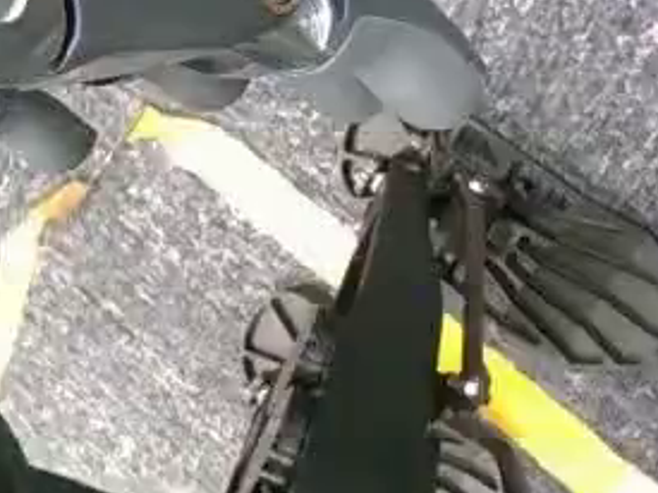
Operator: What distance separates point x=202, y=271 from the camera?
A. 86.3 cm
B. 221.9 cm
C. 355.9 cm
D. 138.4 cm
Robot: A
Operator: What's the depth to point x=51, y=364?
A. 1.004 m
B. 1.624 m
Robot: A
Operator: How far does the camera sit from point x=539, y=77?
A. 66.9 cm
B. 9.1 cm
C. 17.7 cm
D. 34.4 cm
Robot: A
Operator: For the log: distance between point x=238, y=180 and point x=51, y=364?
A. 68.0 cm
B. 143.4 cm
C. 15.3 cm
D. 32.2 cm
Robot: D
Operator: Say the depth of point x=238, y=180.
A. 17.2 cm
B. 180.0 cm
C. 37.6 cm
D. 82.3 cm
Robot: D
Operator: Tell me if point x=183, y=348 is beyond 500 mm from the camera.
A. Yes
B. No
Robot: A
